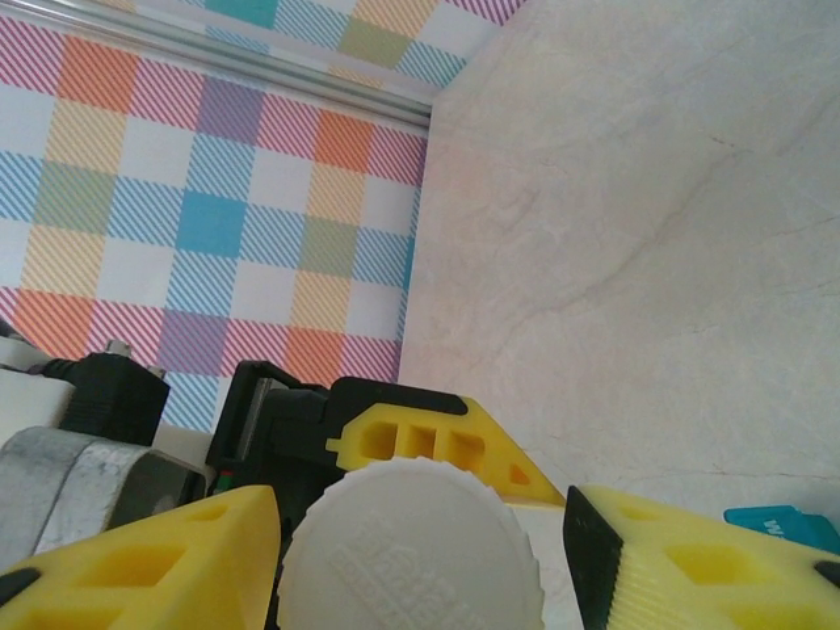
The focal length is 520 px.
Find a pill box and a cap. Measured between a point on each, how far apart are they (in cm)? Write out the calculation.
Pill box: at (788, 526), depth ≈ 21.1 cm
Cap: at (408, 558), depth ≈ 8.1 cm
Offset across the image ≈ 16.3 cm
Depth offset = 21.1 - 8.1 = 13.0 cm
Distance = √(offset across the image² + depth offset²) = √(16.3² + 13.0²) = 20.8 cm
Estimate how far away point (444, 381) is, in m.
0.620
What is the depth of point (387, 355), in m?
0.839
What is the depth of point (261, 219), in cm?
77.5
